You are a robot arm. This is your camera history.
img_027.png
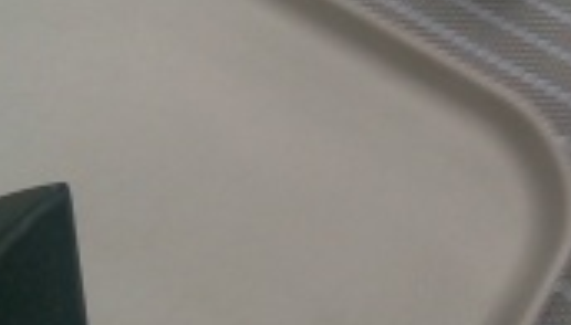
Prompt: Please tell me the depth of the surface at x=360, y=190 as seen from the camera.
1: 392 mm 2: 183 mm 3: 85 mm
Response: 2

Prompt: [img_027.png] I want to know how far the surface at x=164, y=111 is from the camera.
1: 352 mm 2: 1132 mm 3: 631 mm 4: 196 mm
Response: 4

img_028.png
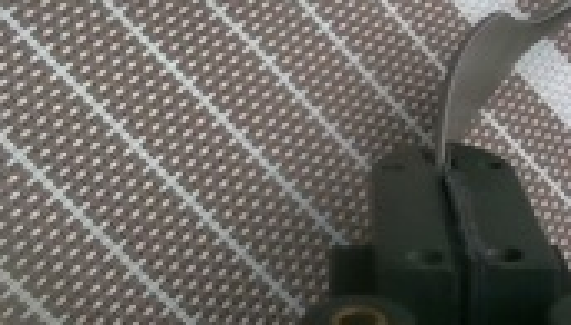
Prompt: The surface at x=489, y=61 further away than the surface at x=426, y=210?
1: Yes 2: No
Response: 1

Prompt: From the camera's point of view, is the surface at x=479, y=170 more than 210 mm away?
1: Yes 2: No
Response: 2

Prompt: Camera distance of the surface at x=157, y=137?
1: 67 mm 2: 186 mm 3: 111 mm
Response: 3

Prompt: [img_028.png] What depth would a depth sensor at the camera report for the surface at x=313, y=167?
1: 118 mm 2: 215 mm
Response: 1

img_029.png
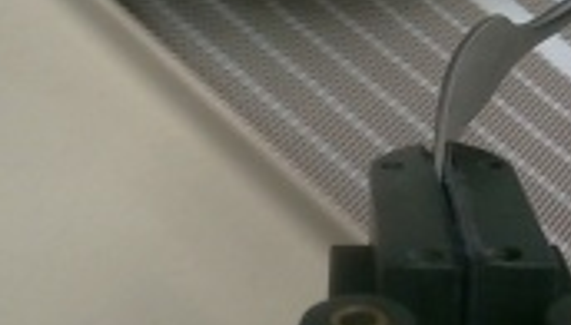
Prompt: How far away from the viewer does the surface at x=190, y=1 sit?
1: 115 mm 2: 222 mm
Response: 2

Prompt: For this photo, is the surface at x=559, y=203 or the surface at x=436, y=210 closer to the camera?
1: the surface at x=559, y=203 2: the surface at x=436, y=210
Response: 2

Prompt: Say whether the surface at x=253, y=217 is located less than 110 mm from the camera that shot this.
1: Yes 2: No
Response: 2

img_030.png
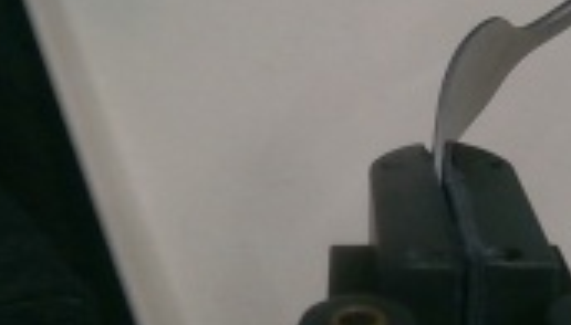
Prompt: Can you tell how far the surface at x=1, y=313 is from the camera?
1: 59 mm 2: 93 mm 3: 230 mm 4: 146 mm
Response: 3

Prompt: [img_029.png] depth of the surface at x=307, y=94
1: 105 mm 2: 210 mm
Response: 2

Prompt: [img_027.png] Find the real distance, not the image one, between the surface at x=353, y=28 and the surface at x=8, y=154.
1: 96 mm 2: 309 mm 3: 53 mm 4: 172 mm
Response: 1

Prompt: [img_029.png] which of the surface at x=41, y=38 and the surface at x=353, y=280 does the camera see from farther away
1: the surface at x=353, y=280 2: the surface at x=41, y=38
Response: 2

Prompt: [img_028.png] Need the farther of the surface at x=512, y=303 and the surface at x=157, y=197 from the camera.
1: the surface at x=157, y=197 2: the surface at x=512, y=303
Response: 1

